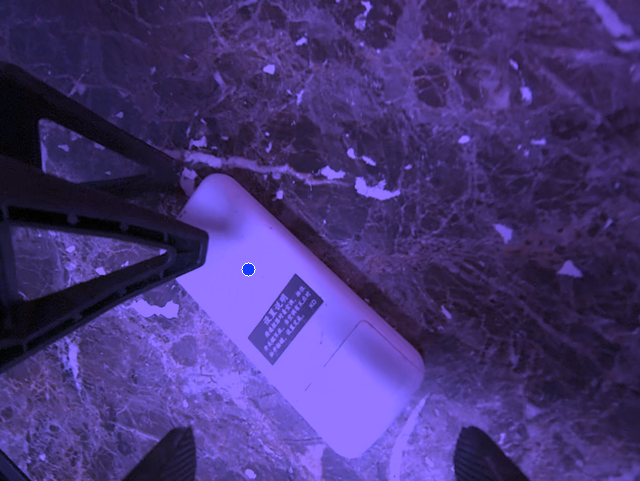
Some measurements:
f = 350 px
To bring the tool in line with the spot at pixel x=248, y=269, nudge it left.
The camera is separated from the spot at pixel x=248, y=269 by 162 millimetres.
